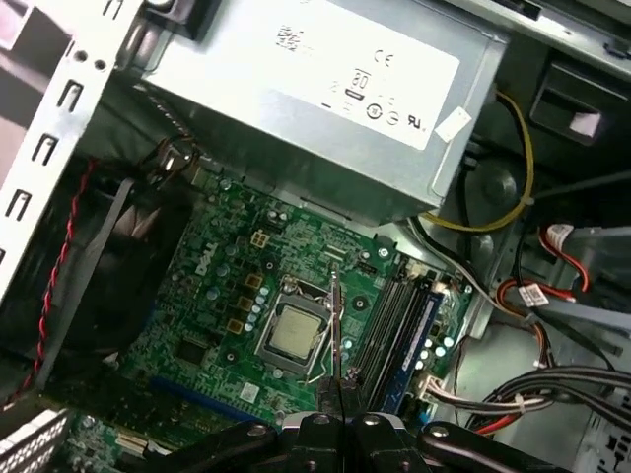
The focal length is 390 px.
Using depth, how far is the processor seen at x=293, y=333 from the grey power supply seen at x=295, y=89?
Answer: Approx. 186 mm.
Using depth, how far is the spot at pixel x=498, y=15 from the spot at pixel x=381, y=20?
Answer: Approx. 47 mm.
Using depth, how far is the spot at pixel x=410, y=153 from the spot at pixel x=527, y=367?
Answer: Approx. 254 mm.
